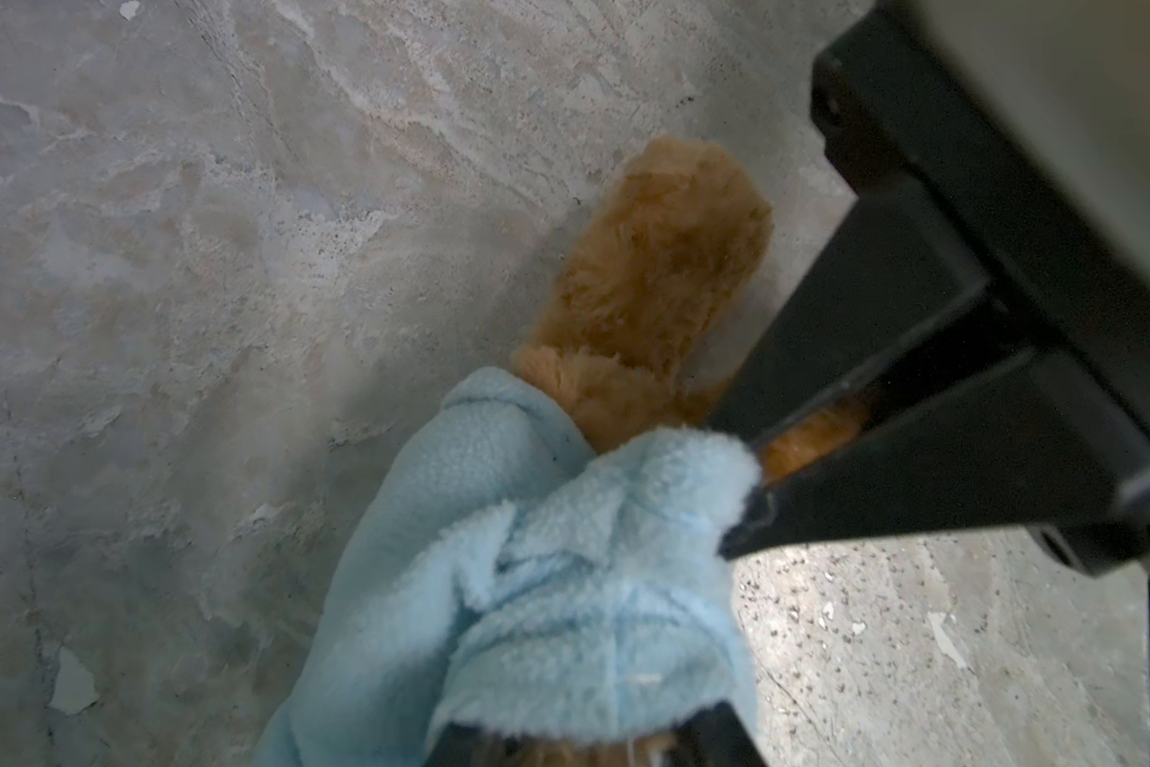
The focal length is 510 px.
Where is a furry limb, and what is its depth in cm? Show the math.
Pixel: (646, 278)
Opposite edges: (571, 251), (712, 326)
Size in the image = sqrt((712 - 571)^2 + (326 - 251)^2) = 160 px
Physical size: about 4.8 cm
Distance from the camera = focal length * physical size / size in the image = 510 * 4.8 / 160 = 15.3 cm
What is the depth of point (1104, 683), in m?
0.20
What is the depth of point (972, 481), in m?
0.07
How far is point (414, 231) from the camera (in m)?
0.21
